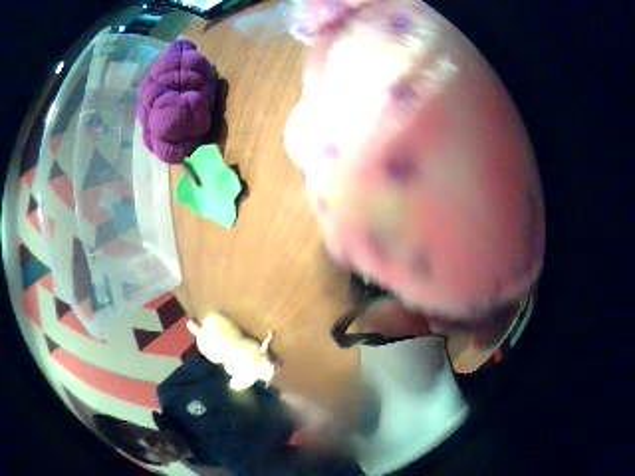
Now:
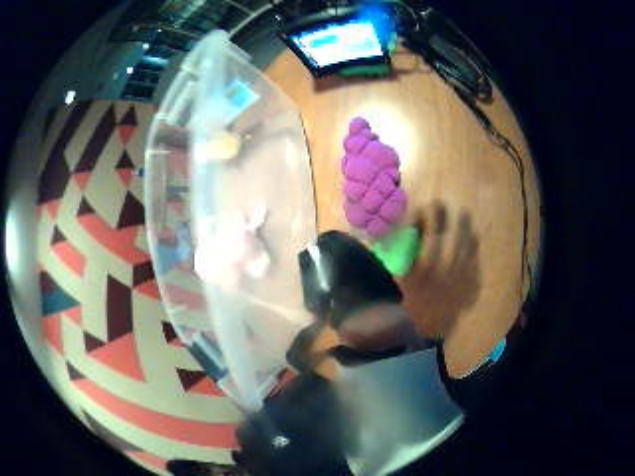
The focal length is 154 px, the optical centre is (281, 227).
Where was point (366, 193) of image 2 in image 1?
[147, 110]
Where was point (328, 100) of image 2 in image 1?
[208, 35]
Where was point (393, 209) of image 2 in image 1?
[161, 119]
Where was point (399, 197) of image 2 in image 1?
[167, 102]
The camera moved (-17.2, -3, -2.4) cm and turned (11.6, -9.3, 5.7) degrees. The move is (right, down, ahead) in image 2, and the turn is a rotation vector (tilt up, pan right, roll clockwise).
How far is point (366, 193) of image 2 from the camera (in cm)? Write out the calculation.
In image 1: (147, 110)
Lens distortion: too large to triangulate
Depth ~ 12.7 cm
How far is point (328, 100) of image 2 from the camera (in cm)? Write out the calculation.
In image 1: (208, 35)
Lens distortion: too large to triangulate
Depth ~ 18.3 cm
